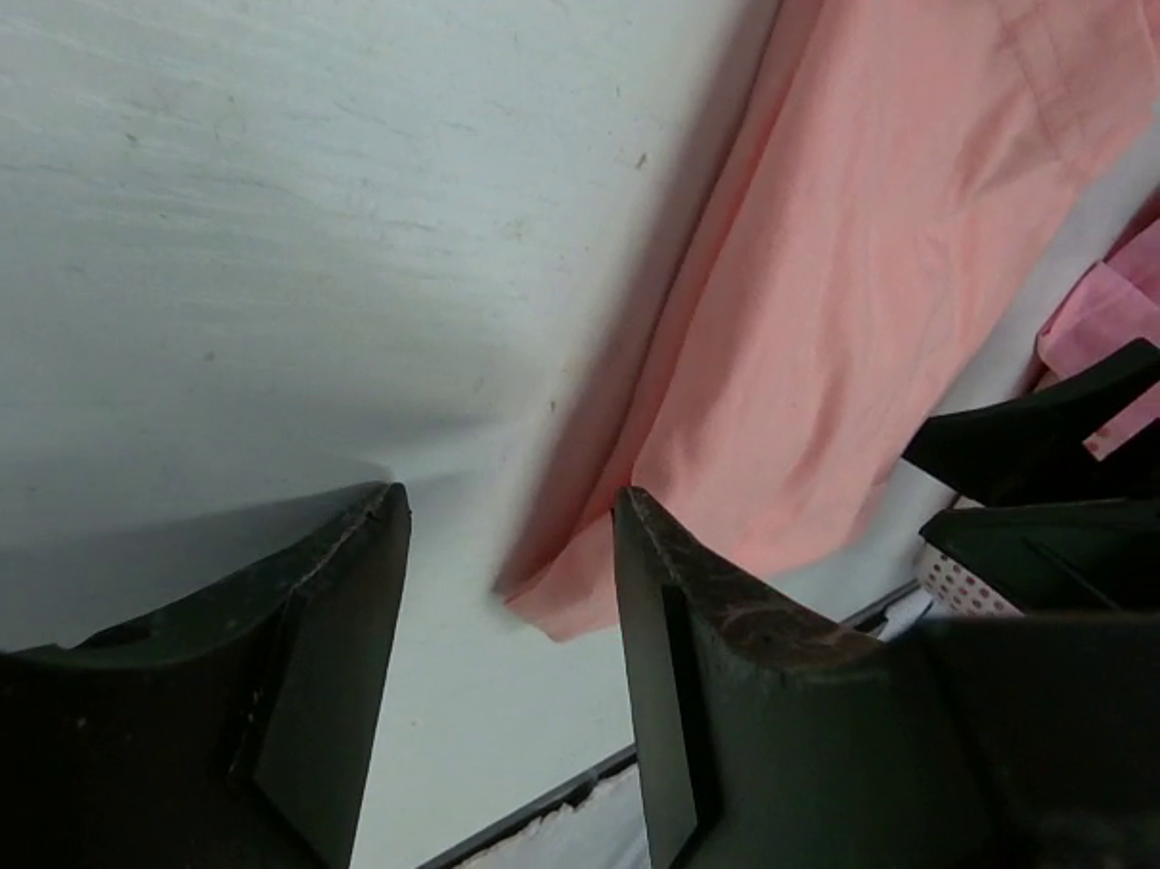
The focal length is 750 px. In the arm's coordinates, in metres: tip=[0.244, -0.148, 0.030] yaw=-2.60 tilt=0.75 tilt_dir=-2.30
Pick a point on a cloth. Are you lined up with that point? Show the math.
Cloth: at (944, 94)
Where the gripper would land if it went straight down: (457, 460)
Gap right in the image ≈ 0.134 m
Gap up in the image ≈ 0.052 m
Image right, in the arm's axes = (cos(yaw), sin(yaw)) = (cos(-2.60), sin(-2.60)) = (-0.857, -0.516)
Image up, in the arm's axes = (-sin(yaw), cos(yaw)) = (0.516, -0.857)
Move = gap right × image right + gap up × image up = 0.134 × (-0.857, -0.516) + 0.052 × (0.516, -0.857) = (-0.088, -0.114) m
Target = tip + move = (0.244, -0.148) + (-0.088, -0.114) = (0.156, -0.262) m
Length of the move = √((-0.088)² + (-0.114)²) = 0.144 m
Lined up (within 0.02 m)? 0.144 ≥ 0.02, so no
